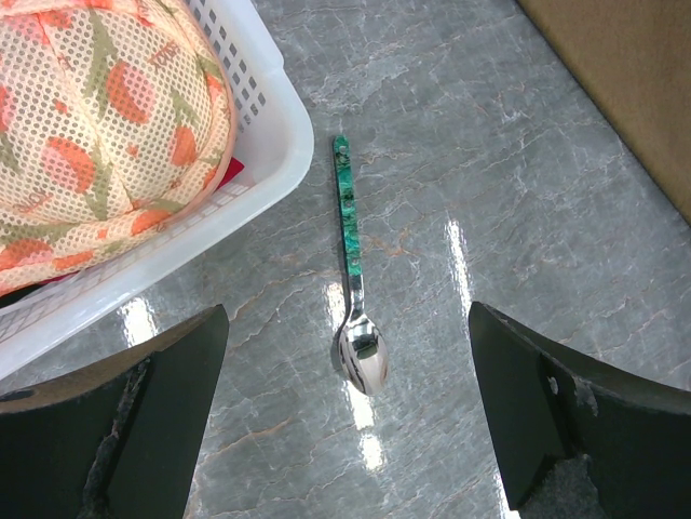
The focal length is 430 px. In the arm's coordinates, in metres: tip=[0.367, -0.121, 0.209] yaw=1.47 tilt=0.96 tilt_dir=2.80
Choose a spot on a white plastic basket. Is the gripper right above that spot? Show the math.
White plastic basket: pixel (274, 146)
Spot straight below the gripper: (270, 295)
Offset right in the picture ≈ -0.010 m
Offset up in the picture ≈ 0.091 m
Picture right, in the arm's axes = (cos(yaw), sin(yaw)) = (cos(1.47), sin(1.47)) = (0.101, 0.995)
Picture up, in the arm's axes = (-sin(yaw), cos(yaw)) = (-0.995, 0.101)
Move = offset right * picture right + offset up * picture up = -0.010 * (0.101, 0.995) + 0.091 * (-0.995, 0.101) = (-0.092, -0.001) m
Goal = tip + move = (0.367, -0.121) + (-0.092, -0.001) = (0.275, -0.122) m
Distance to move = sqrt((-0.092)^2 + (-0.001)^2) = 0.092 m
Lined up (within 0.02 m)? 0.092 >= 0.02, so no
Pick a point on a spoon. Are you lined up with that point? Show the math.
Spoon: pixel (363, 354)
Spot straight below the gripper: (270, 295)
Offset right in the picture ≈ 0.068 m
Offset up in the picture ≈ -0.045 m
Picture right, in the arm's axes = (cos(yaw), sin(yaw)) = (cos(1.47), sin(1.47)) = (0.101, 0.995)
Picture up, in the arm's axes = (-sin(yaw), cos(yaw)) = (-0.995, 0.101)
Move = offset right * picture right + offset up * picture up = 0.068 * (0.101, 0.995) + (-0.045) * (-0.995, 0.101) = (0.052, 0.063) m
Goal = tip + move = (0.367, -0.121) + (0.052, 0.063) = (0.419, -0.058) m
Distance to move = sqrt(0.052^2 + 0.063^2) = 0.082 m
Lined up (within 0.02 m)? 0.082 >= 0.02, so no
